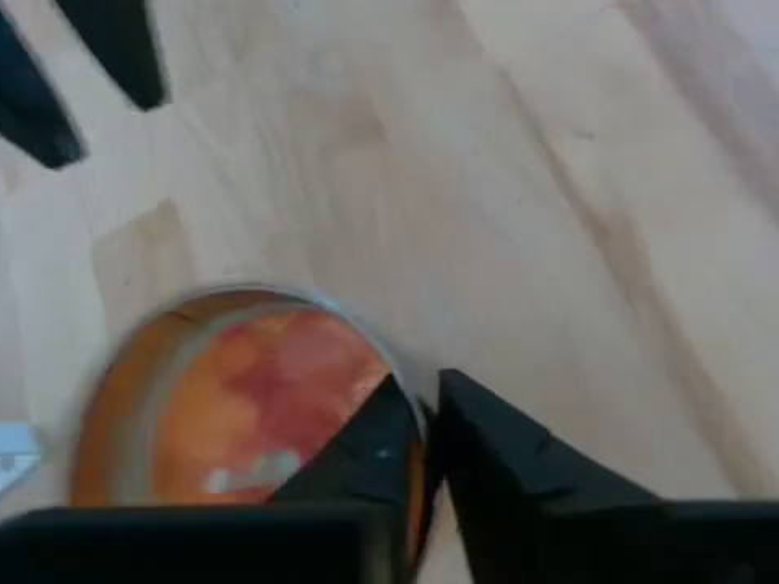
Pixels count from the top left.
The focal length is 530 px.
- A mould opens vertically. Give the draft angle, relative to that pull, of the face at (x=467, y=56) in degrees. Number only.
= 90
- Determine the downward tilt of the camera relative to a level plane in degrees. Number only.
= 70
